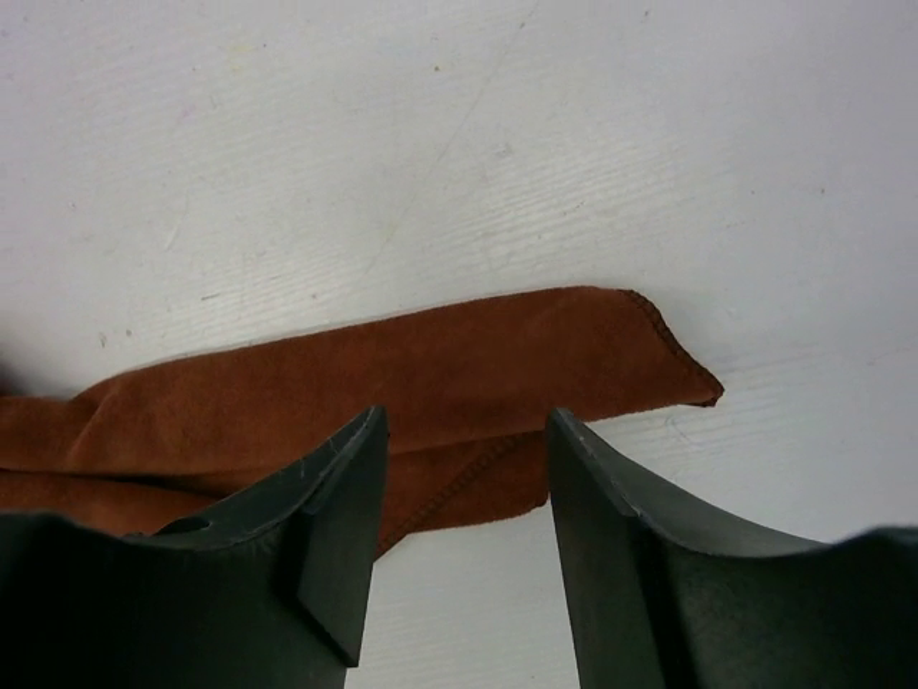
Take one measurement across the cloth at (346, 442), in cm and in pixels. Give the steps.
Real size ≈ 32.7 cm
Opposite edges: (16, 508), (706, 371)
Apparent size = √((706 − 16)² + (508 − 371)²) = 703 px
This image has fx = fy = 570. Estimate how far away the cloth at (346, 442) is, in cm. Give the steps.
Distance from the camera = focal length × real size ÷ apparent size = 570 × 32.7 ÷ 703 = 26.5 cm
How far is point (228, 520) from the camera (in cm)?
7.6
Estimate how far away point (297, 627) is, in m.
0.075
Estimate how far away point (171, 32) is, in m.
0.249
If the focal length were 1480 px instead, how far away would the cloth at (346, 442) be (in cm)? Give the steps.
Distance from the camera = focal length × real size ÷ apparent size = 1480 × 32.7 ÷ 703 = 68.8 cm
